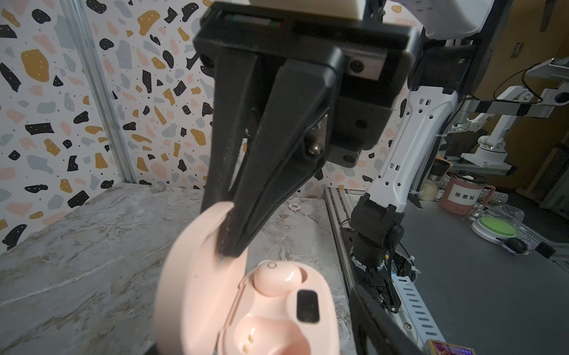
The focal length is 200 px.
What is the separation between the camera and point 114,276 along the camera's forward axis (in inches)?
15.09

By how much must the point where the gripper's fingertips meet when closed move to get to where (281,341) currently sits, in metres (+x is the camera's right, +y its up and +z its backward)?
(0.001, 0.001, 0.026)

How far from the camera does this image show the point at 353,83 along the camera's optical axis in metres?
0.091

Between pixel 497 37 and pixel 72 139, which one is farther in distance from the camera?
pixel 72 139

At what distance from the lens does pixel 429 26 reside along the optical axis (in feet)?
0.781

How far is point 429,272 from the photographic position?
433mm

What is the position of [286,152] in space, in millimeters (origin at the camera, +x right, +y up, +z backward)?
(2, 13, -80)

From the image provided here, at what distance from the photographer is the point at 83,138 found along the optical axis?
1.915ft

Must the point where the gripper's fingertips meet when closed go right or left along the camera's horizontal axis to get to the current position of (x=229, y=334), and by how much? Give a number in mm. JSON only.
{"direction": "left", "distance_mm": 17}

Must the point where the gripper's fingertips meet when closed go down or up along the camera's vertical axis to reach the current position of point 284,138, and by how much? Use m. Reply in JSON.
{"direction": "up", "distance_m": 0.069}

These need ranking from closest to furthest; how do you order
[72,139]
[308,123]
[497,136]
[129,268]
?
[308,123]
[129,268]
[72,139]
[497,136]

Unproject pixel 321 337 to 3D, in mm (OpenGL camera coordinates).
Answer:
(13, -46, -66)

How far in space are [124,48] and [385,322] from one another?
0.820 metres

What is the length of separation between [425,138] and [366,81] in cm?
31.1

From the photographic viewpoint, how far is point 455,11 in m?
0.226

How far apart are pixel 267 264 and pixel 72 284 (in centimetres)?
48.6

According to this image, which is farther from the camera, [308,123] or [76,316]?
[76,316]

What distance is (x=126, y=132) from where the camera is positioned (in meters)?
0.682

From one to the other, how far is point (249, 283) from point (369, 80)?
0.098 meters

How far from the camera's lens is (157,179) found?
0.757 m

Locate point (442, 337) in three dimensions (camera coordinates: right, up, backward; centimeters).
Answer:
(26.4, -22.7, -32.1)

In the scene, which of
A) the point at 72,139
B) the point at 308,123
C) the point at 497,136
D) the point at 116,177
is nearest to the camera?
the point at 308,123

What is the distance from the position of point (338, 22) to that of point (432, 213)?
0.728m

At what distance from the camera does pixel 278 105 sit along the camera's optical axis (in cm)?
7.9

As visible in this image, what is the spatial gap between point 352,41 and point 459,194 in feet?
2.390

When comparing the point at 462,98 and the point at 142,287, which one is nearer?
the point at 462,98

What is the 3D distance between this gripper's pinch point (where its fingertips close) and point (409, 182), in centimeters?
33.5
